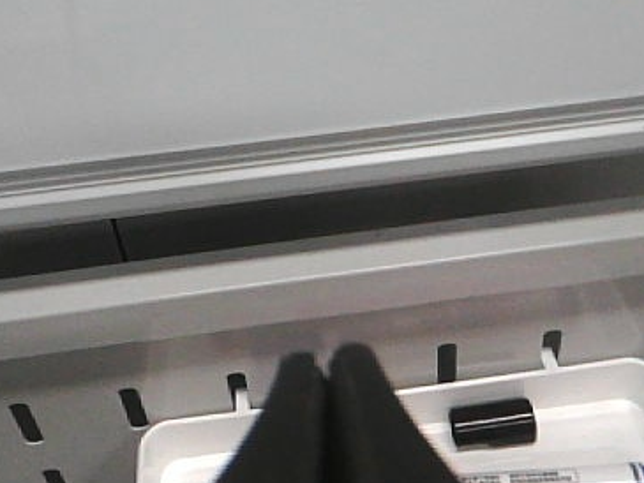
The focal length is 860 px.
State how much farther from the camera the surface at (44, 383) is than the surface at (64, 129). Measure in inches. 3.2 inches
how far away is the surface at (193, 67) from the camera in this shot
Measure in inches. 9.2 inches
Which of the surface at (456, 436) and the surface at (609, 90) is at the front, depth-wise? The surface at (609, 90)
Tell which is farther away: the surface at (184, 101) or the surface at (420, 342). The surface at (420, 342)
